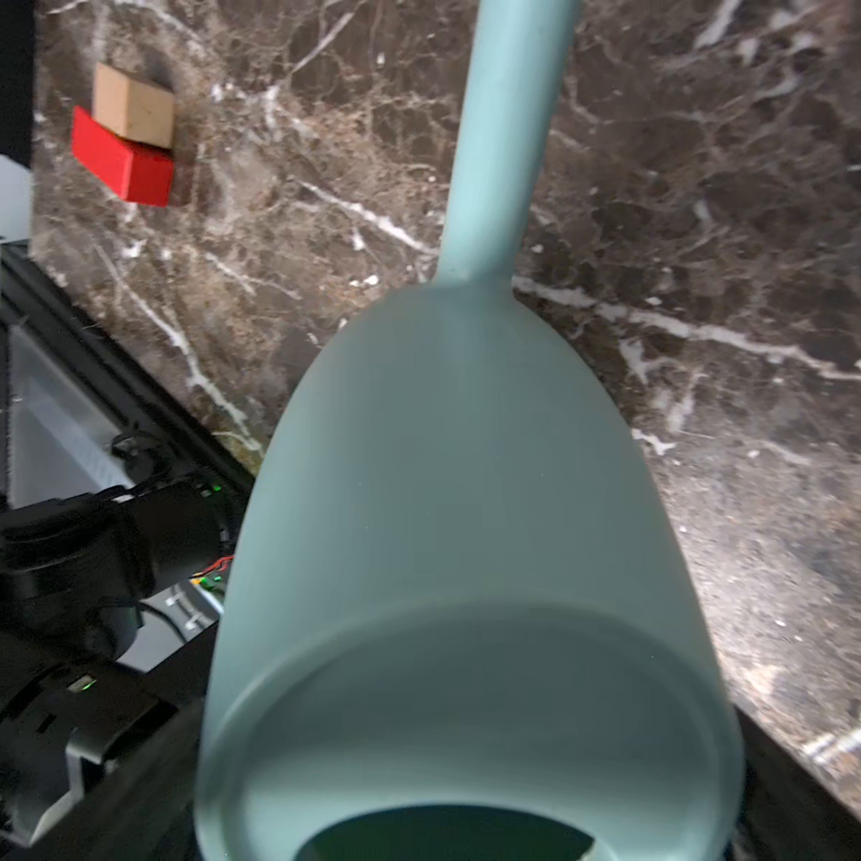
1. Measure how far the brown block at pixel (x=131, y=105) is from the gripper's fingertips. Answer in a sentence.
The brown block at pixel (x=131, y=105) sits 35 cm from the gripper's fingertips.
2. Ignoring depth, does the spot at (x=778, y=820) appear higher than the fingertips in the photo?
No.
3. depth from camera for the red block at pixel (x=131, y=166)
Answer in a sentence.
The camera's distance to the red block at pixel (x=131, y=166) comes out to 29 cm.
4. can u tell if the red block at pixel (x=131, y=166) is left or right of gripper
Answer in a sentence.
In the photo, the red block at pixel (x=131, y=166) is found to the left of the gripper.
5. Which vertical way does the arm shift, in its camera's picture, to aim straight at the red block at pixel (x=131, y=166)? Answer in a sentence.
Per the wrist feed, pointing the jaws at the red block at pixel (x=131, y=166) needs a move up.
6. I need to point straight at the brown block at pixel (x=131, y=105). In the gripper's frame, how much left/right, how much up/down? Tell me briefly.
It's 19 cm to the left and 13 cm up.
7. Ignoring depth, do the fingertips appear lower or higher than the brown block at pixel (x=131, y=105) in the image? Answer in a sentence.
The fingertips are lower in the image.
